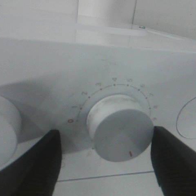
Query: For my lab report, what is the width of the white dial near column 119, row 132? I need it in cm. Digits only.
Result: 3.4
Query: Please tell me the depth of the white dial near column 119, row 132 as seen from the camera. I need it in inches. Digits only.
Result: 4.5
